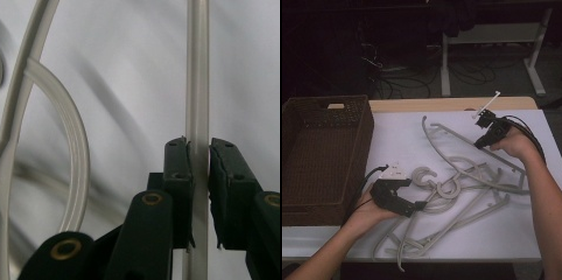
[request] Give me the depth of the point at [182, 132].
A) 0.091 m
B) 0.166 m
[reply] B
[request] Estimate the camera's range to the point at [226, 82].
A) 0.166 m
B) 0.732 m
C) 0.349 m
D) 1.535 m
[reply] A
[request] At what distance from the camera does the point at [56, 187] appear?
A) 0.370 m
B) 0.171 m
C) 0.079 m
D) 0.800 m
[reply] B
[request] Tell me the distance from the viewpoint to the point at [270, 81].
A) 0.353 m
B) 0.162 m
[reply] B
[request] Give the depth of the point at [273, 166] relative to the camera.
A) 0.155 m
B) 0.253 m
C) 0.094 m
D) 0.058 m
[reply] A
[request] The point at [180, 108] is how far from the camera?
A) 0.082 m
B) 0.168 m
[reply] B
